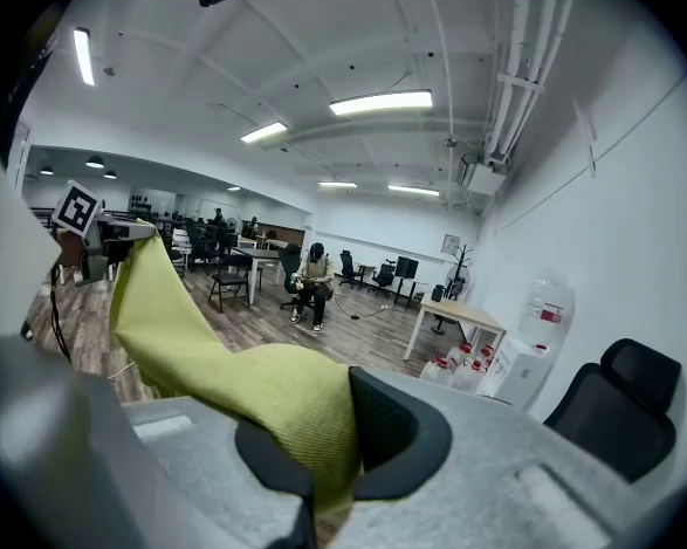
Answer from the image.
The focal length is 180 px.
Q1. Is it the case that point <450, 249> lies farther from the camera than point <344, 314>? (Y/N)
A1. Y

Q2. Is it the case that point <233, 263> lies farther from the camera than point <316, 172>? (Y/N)
A2. N

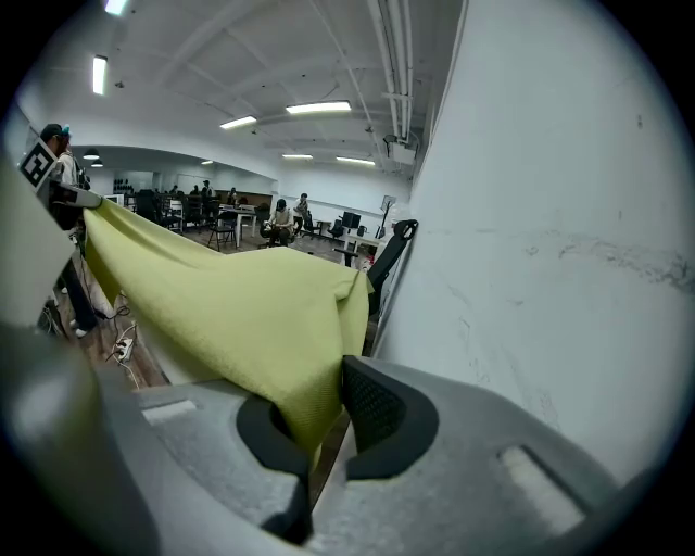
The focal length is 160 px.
Q3. Is it the case that point <362, 150> lies farther from the camera than point <405, 153>? (Y/N)
A3. Y

Q4. Is it the case that point <348, 220> lies farther from the camera than point <420, 129>? (Y/N)
A4. Y

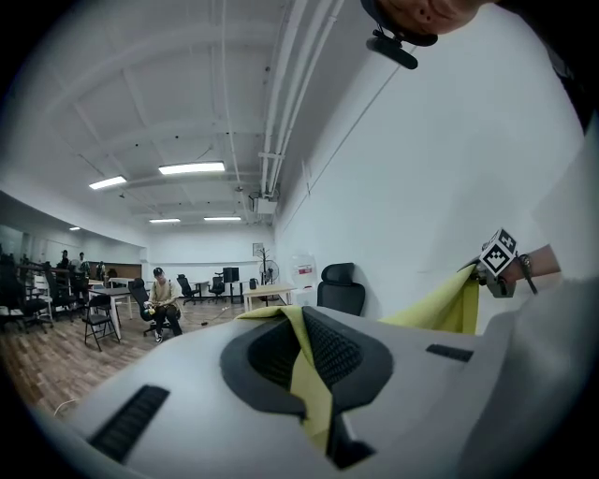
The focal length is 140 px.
Q5. Is it the case that point <190, 210> lies farther from the camera than point <223, 235>? (Y/N)
A5. N

Q6. Is it the case that point <204, 146> lies farther from the camera than point <310, 243>? (Y/N)
A6. Y

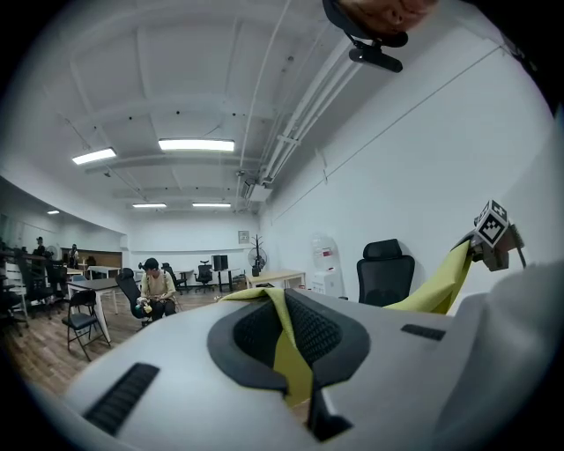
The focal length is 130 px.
Q7. Is it the case that point <283, 243> lies farther from the camera than point <195, 114>? (Y/N)
A7. Y

Q8. Is it the case that point <169, 148> lies farther from the camera than point <216, 240>? (Y/N)
A8. N

